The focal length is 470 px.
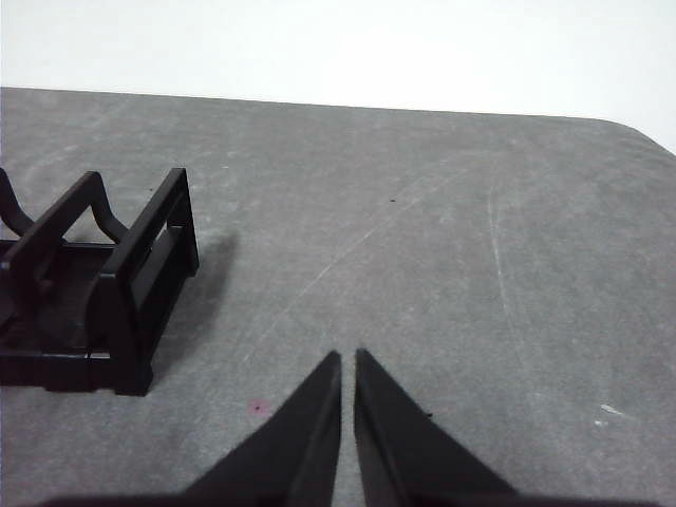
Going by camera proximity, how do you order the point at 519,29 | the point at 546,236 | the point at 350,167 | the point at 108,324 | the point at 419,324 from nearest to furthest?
the point at 108,324, the point at 419,324, the point at 546,236, the point at 350,167, the point at 519,29

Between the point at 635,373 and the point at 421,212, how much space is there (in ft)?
0.698

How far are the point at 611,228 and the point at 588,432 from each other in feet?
0.797

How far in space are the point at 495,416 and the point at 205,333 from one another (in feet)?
0.574

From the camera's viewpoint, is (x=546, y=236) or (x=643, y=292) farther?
(x=546, y=236)

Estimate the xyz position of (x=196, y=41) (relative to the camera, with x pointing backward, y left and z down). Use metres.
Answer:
(-0.645, 0.201, -0.283)

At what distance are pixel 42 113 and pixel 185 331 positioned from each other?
464 mm

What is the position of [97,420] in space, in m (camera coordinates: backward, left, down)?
(-0.238, 0.124, 0.084)

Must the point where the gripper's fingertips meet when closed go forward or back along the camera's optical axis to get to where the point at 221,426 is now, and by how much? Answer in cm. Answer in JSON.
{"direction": "forward", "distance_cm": 11.6}

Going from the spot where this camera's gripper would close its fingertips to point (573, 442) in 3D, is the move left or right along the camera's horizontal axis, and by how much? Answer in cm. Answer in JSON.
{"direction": "right", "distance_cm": 11.4}

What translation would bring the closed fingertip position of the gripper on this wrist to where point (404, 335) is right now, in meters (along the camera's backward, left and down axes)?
(-0.178, -0.035, 0.023)

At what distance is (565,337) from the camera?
307mm

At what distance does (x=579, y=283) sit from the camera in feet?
1.173

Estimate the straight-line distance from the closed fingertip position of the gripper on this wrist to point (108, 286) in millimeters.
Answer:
142

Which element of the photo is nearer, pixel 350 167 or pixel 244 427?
pixel 244 427

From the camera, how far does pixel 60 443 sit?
22.7 cm

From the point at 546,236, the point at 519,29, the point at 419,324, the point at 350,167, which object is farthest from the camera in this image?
the point at 519,29

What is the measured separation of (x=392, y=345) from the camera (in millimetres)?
293

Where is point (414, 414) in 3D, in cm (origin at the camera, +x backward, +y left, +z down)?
(-8.7, -1.2, 3.0)

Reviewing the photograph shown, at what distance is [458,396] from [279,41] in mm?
547

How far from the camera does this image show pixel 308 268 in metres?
0.355

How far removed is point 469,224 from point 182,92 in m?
0.475

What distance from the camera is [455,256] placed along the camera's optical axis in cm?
37.9

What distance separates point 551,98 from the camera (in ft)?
2.225

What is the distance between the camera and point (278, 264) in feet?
1.171

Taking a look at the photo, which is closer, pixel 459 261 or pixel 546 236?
pixel 459 261

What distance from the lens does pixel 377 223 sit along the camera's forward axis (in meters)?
0.417
